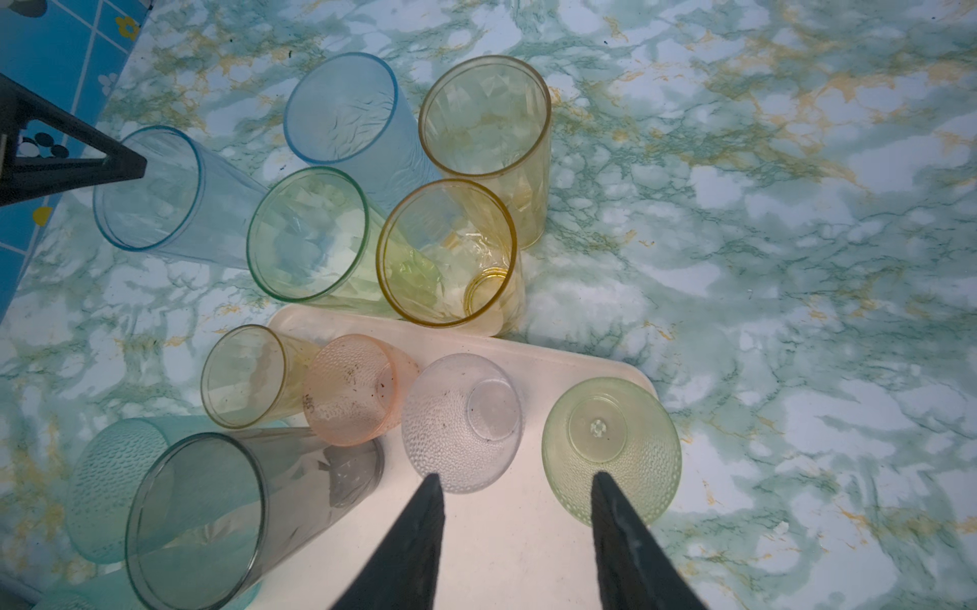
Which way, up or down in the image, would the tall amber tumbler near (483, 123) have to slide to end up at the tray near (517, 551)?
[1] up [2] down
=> [2]
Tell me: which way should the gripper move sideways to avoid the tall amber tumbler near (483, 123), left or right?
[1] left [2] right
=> [2]
